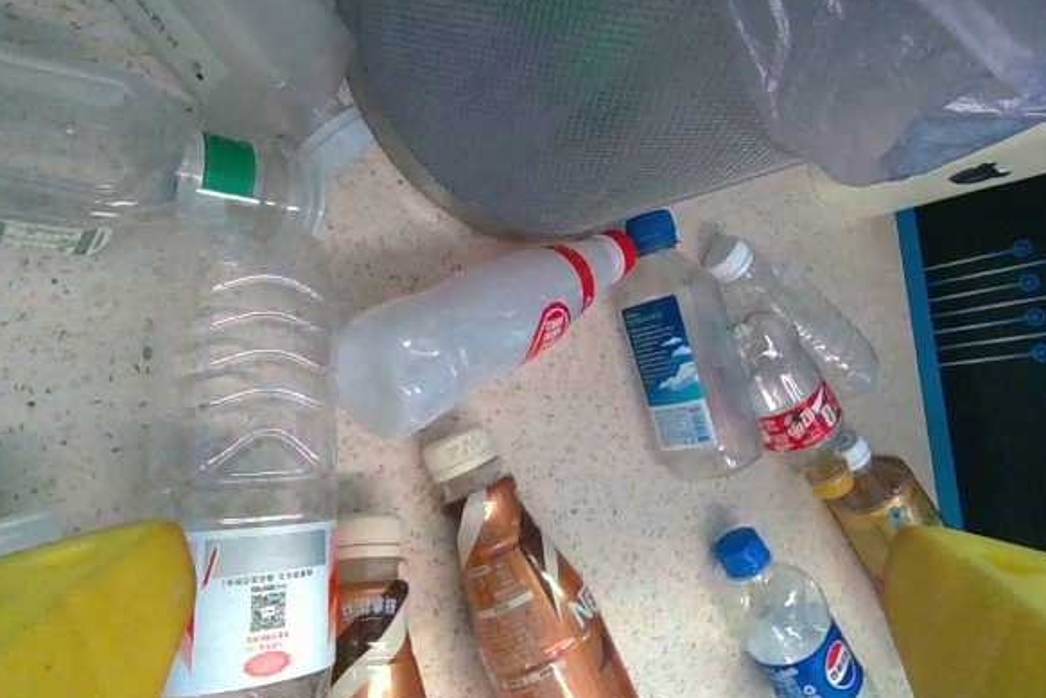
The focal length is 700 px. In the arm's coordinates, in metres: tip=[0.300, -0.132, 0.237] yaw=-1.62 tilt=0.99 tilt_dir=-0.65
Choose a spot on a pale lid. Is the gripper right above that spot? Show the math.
Pale lid: at (463, 451)
Spot straight below the gripper: (147, 527)
Error right in the image ≈ 0.121 m
Error up in the image ≈ 0.034 m
Image right, in the arm's axes = (cos(yaw), sin(yaw)) = (cos(-1.62), sin(-1.62)) = (-0.049, -0.999)
Image up, in the arm's axes = (-sin(yaw), cos(yaw)) = (0.999, -0.049)
Move = error right × image right + error up × image up = 0.121 × (-0.049, -0.999) + 0.034 × (0.999, -0.049) = (0.028, -0.123) m
Target = tip + move = (0.300, -0.132) + (0.028, -0.123) = (0.328, -0.255) m
Length of the move = √(0.028² + (-0.123)²) = 0.126 m
Lined up (within 0.02 m)? 0.126 ≥ 0.02, so no
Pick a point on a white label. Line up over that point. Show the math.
White label: at (261, 630)
Spot straight below the gripper: (147, 527)
Error right in the image ≈ 0.024 m
Error up in the image ≈ -0.030 m
Image right, in the arm's axes = (cos(yaw), sin(yaw)) = (cos(-1.62), sin(-1.62)) = (-0.049, -0.999)
Image up, in the arm's axes = (-sin(yaw), cos(yaw)) = (0.999, -0.049)
Move = error right × image right + error up × image up = 0.024 × (-0.049, -0.999) + (-0.030) × (0.999, -0.049) = (-0.031, -0.023) m
Target = tip + move = (0.300, -0.132) + (-0.031, -0.023) = (0.269, -0.155) m
Length of the move = √((-0.031)² + (-0.023)²) = 0.039 m
Lined up before the move (within 0.02 m)? 0.039 ≥ 0.02, so no
